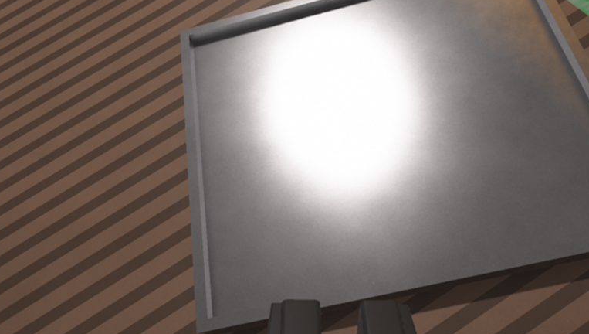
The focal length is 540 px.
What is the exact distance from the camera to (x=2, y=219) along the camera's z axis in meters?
0.31

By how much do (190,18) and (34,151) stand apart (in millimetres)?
130

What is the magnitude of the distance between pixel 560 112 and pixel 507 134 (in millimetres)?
28

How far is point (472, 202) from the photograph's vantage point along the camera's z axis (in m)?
0.25

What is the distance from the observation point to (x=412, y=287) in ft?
0.77

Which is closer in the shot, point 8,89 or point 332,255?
point 332,255

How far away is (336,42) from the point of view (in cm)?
31.8

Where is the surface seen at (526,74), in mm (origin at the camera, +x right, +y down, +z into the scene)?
(121, -48, 281)

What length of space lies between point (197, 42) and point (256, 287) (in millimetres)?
167

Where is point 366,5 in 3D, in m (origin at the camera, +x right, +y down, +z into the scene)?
(0.044, -0.098, 0.327)

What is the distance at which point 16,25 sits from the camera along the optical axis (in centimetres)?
39.3

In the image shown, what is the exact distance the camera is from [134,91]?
1.108 ft

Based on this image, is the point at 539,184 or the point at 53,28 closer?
the point at 539,184

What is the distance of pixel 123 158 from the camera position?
1.032 ft

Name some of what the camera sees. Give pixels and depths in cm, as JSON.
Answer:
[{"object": "tray", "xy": [392, 147], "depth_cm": 27.7}]

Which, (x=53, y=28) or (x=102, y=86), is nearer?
(x=102, y=86)

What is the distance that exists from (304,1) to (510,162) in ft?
0.51

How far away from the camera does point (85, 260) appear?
0.29m
